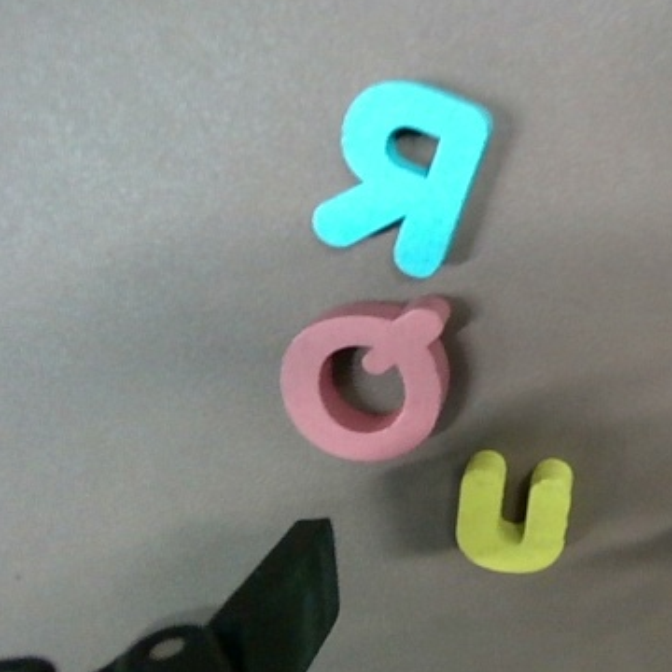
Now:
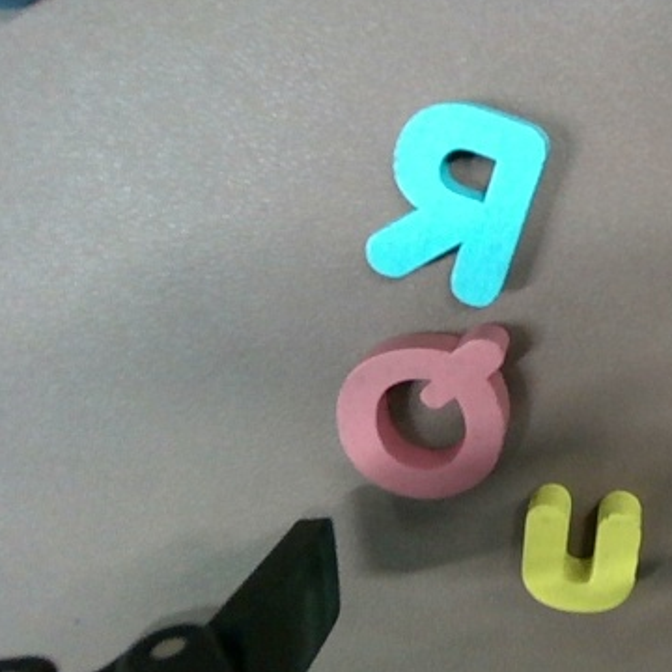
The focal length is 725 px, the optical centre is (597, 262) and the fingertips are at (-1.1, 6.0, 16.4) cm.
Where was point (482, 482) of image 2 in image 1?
[420, 446]
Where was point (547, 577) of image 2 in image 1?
[481, 539]
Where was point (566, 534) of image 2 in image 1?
[500, 498]
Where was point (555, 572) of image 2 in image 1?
[489, 534]
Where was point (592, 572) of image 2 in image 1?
[524, 534]
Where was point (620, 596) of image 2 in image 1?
[550, 557]
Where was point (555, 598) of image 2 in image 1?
[487, 558]
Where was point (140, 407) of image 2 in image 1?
[86, 367]
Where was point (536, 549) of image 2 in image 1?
[471, 512]
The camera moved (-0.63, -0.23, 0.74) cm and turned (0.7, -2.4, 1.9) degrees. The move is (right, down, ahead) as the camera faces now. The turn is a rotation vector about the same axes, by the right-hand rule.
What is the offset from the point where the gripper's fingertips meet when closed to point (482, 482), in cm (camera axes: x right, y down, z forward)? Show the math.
In image 1: (420, 446)
Lens distortion: small
Without the rotation = (420, 446) rotated by (-0.7, 2.4, -1.9) degrees = (458, 459)
Parallax in x = 458 - 482 = -24 px
Pixels from centre = 458 - 597 = -139 px
Depth = (focal length × move right - pixels from centre × move ahead) / parallax = (725 × (-0.63) - (-139) × 0.74) / (-24) = (-456.75 - (-102.86)) / (-24) = -353.89 / (-24) = 14.7 cm
Right of the camera = (x - centre x) × depth / focal length = (482 - 597) × 14.7 / 725 = -2.3 cm
Down from the camera = (y - centre y) × depth / focal length = (482 - 262) × 14.7 / 725 = 4.5 cm
From the fingertips = (right, down, depth) - fingertips = (-2.3, 4.5, 14.7) - (-1.1, 6.0, 16.4) = (-1.2, -1.5, -1.7) cm
If I closed now, would that point be between the fingertips? maybe
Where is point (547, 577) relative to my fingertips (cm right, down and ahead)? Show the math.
In image 1: (481, 539)
Lens distortion: small
Without the rotation = (481, 539) rotated by (-0.7, 2.4, -1.9) degrees = (521, 551)
Parallax in x = 521 - 547 = -26 px
Pixels from centre = 521 - 597 = -76 px
Depth = (focal length × move right - pixels from centre × move ahead) / parallax = (725 × (-0.63) - (-76) × 0.74) / (-26) = (-456.75 - (-56.24)) / (-26) = -400.51 / (-26) = 15.4 cm
Right of the camera = (x - centre x) × depth / focal length = (547 - 597) × 15.4 / 725 = -1.1 cm
Down from the camera = (y - centre y) × depth / focal length = (577 - 262) × 15.4 / 725 = 6.7 cm
From the fingertips = (right, down, depth) - fingertips = (-1.1, 6.7, 15.4) - (-1.1, 6.0, 16.4) = (0.0, 0.7, -1.0) cm
If I closed now, would that point be between the fingertips? yes
